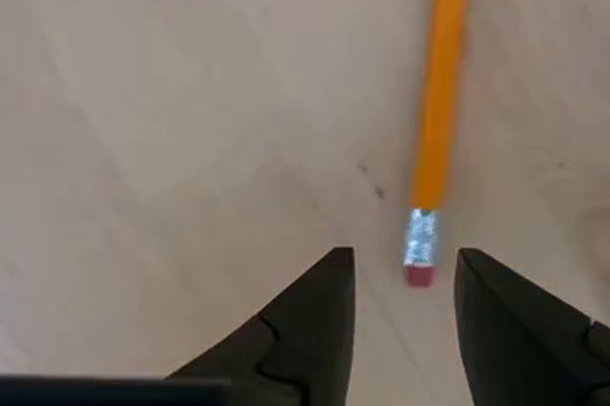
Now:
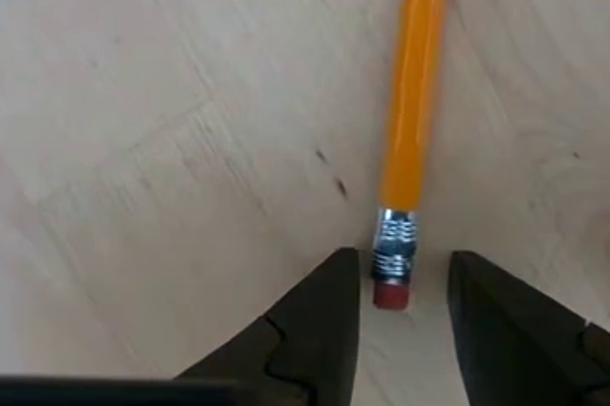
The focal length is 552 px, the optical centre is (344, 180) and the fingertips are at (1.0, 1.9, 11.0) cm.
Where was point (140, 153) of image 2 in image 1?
[224, 166]
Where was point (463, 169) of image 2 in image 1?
[476, 177]
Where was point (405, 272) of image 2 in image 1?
[429, 257]
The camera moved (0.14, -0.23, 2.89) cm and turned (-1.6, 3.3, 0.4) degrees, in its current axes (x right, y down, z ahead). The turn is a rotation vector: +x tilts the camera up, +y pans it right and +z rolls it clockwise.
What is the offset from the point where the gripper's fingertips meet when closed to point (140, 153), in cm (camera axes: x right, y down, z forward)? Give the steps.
Match in image 1: (224, 166)
Lens distortion: small
Without the rotation = (224, 166) rotated by (1.6, -3.3, -0.4) degrees = (190, 151)
Parallax in x = 190 − 140 = 50 px
Pixels from centre = 190 − 344 = -154 px
Depth = (focal length × move right − pixels from centre × move ahead) / parallax = (552 × 0.14 − (-154) × 2.89) / 50 = (77.28 − (-445.06)) / 50 = 522.34 / 50 = 10.4 cm
Right of the camera = (x − centre x) × depth / focal length = (140 − 344) × 10.4 / 552 = -3.8 cm
Down from the camera = (y − centre y) × depth / focal length = (153 − 180) × 10.4 / 552 = -0.5 cm
From the fingertips = (right, down, depth) − fingertips = (-3.8, -0.5, 10.4) − (1.0, 1.9, 11.0) = (-4.8, -2.4, -0.6) cm
Would the fingertips close on that exact spot? no
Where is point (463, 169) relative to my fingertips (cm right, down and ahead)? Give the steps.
Match in image 1: (476, 177)
Lens distortion: small
Without the rotation = (476, 177) rotated by (1.6, -3.3, -0.4) degrees = (443, 161)
Parallax in x = 443 − 463 = -20 px
Pixels from centre = 443 − 344 = 99 px
Depth = (focal length × move right − pixels from centre × move ahead) / parallax = (552 × 0.14 − 99 × 2.89) / (-20) = (77.28 − 286.11) / (-20) = -208.83 / (-20) = 10.4 cm
Right of the camera = (x − centre x) × depth / focal length = (463 − 344) × 10.4 / 552 = 2.2 cm
Down from the camera = (y − centre y) × depth / focal length = (169 − 180) × 10.4 / 552 = -0.2 cm
From the fingertips = (right, down, depth) − fingertips = (2.2, -0.2, 10.4) − (1.0, 1.9, 11.0) = (1.2, -2.1, -0.6) cm
Would the fingertips close on that exact spot? no
